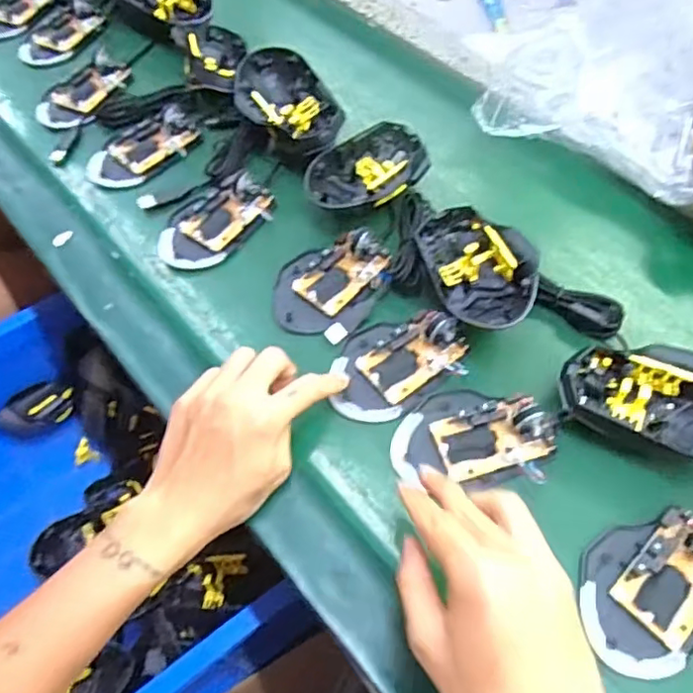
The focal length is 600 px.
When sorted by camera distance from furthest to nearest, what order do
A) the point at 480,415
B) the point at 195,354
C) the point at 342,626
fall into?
the point at 195,354 > the point at 480,415 > the point at 342,626

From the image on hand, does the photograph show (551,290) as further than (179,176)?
No

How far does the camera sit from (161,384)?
0.432m

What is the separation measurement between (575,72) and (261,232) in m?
0.360

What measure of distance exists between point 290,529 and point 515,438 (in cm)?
16.4

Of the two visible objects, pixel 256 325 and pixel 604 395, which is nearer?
pixel 604 395

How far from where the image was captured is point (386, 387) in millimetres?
435

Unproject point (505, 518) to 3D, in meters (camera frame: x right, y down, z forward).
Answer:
(0.085, 0.092, 0.322)

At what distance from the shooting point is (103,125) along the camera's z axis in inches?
23.22

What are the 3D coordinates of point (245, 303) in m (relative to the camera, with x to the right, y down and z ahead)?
(-0.084, -0.035, 0.495)

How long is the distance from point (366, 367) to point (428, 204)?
0.544 ft

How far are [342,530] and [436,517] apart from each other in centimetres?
8.9

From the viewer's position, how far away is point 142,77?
2.121 ft

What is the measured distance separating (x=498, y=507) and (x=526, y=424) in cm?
9.2

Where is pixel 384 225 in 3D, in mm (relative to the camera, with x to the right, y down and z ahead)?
(33, -106, 526)

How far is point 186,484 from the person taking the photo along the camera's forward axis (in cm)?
37.2

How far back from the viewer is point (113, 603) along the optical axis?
335 millimetres

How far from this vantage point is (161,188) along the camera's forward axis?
0.554 metres

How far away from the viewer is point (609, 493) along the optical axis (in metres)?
0.413

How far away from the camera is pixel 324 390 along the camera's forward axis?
1.370ft

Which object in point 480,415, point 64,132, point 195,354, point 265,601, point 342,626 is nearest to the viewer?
point 342,626

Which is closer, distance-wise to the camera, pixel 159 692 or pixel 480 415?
pixel 480 415

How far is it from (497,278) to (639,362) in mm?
117
